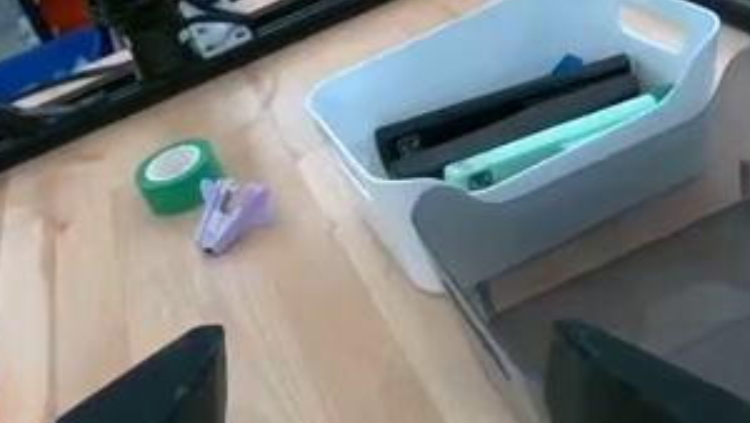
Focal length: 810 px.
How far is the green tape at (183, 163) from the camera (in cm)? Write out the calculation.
True span ≈ 5.9 cm
Edges: (142, 196), (216, 159)
Span in the image = √((216 − 142)² + (196 − 159)²) = 83 px
Depth = focal length × true span / span in the image = 810 × 5.9 / 83 = 57.6 cm
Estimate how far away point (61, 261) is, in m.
0.581
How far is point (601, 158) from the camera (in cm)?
38.1
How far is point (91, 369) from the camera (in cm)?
47.1
